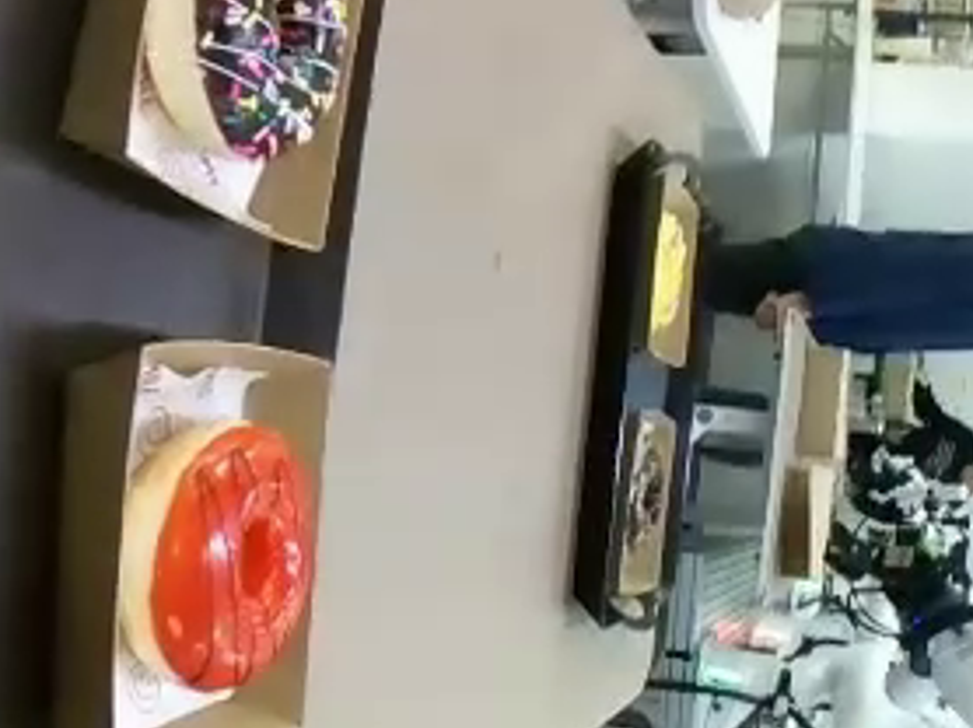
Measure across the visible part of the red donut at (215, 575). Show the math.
Actual size ≈ 8.9 cm
Edges: (206, 691), (226, 426)
Size in the image = √((226 − 206)² + (691 − 426)²) = 266 px
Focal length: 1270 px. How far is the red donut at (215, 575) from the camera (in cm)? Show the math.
Depth = focal length × actual size / size in the image = 1270 × 8.9 / 266 = 42.5 cm
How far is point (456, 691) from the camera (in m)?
0.74
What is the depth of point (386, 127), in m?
0.57
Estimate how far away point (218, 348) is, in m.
0.40
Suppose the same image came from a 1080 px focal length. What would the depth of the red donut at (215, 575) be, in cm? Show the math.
Depth = focal length × actual size / size in the image = 1080 × 8.9 / 266 = 36.1 cm
